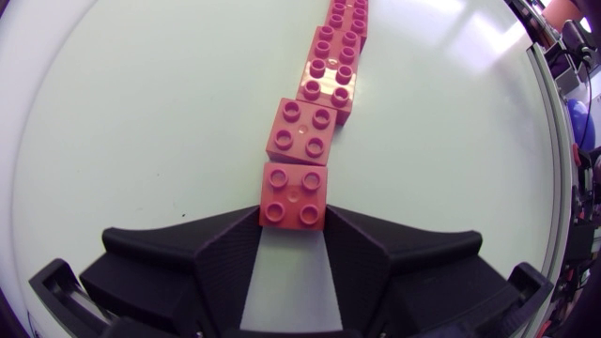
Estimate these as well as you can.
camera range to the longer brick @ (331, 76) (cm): 11
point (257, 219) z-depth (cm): 9
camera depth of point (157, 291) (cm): 3
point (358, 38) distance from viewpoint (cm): 12
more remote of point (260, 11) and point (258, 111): point (260, 11)
